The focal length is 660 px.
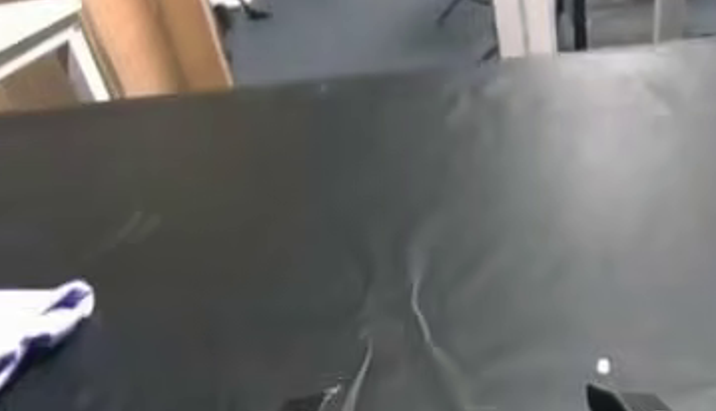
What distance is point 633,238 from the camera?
342 millimetres

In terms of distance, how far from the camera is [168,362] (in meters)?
0.344

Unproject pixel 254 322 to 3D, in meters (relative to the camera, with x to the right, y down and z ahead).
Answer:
(-0.054, 0.063, 0.356)

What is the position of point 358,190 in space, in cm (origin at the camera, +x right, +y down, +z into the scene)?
(0.1, -1.0, 45.1)

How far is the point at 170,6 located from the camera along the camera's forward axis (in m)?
2.441

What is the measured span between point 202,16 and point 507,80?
1889 millimetres

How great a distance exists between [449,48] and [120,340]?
9.658ft

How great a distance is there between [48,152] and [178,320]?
1.081 ft

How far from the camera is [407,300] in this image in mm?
343

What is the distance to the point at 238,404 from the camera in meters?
0.307

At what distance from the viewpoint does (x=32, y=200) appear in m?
0.547

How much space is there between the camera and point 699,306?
0.290 meters

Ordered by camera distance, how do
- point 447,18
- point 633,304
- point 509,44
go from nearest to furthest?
point 633,304
point 509,44
point 447,18

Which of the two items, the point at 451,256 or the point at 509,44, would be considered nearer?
the point at 451,256

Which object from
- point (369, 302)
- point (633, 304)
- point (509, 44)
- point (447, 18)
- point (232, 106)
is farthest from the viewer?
point (447, 18)

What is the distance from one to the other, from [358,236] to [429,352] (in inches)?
4.48

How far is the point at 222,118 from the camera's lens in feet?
2.001

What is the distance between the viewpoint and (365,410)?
285 mm

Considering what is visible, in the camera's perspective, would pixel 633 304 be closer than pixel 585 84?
Yes

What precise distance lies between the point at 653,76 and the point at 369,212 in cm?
25.9

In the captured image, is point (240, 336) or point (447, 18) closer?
point (240, 336)

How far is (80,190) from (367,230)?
0.261m

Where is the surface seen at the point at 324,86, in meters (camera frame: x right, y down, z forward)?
(-0.029, -0.109, 0.628)
